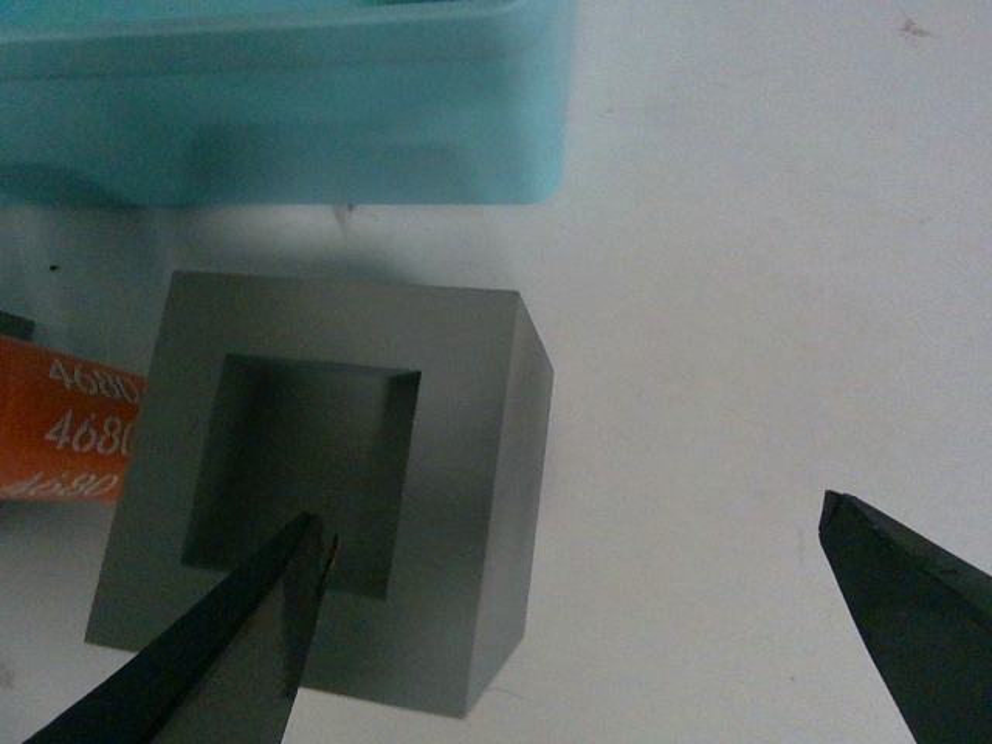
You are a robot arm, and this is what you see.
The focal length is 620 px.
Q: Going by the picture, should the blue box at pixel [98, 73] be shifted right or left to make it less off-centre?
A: right
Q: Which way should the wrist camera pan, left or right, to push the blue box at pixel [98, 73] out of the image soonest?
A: right
